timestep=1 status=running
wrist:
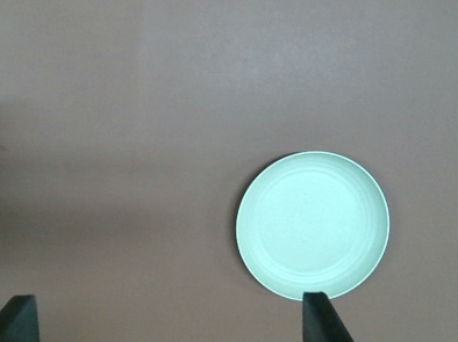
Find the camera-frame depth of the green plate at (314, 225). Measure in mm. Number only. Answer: 684
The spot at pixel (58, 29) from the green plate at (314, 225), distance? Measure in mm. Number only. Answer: 471
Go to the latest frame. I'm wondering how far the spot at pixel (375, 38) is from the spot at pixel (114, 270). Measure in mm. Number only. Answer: 516
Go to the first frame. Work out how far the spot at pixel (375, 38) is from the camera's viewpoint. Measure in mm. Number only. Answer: 653
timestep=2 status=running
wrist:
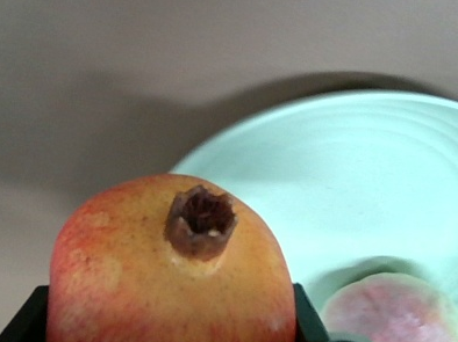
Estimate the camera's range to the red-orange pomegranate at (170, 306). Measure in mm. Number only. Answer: 113
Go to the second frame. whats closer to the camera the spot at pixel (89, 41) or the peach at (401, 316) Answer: spot at pixel (89, 41)
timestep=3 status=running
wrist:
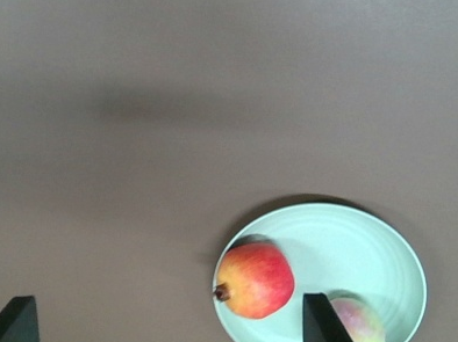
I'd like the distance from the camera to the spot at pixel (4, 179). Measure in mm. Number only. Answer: 520
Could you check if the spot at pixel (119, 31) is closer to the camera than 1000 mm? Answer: yes
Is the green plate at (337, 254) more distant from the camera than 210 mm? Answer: yes
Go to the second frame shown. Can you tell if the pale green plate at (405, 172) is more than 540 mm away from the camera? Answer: no
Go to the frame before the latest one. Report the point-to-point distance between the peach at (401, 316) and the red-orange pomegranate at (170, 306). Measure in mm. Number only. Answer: 156
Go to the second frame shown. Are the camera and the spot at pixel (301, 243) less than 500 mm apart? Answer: yes
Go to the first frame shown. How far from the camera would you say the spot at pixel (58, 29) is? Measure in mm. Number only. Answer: 617
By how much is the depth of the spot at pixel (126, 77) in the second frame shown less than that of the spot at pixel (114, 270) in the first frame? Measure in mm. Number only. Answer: 478
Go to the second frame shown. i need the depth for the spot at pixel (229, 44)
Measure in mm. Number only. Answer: 194
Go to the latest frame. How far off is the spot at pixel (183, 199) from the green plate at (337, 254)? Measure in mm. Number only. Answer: 179
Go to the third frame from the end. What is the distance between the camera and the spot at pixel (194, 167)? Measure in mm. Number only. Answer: 664
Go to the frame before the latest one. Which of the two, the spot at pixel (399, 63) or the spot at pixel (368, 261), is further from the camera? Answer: spot at pixel (368, 261)
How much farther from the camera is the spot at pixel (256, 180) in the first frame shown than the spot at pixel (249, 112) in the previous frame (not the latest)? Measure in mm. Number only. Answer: 441
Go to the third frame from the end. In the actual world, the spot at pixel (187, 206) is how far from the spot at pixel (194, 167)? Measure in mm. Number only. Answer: 58
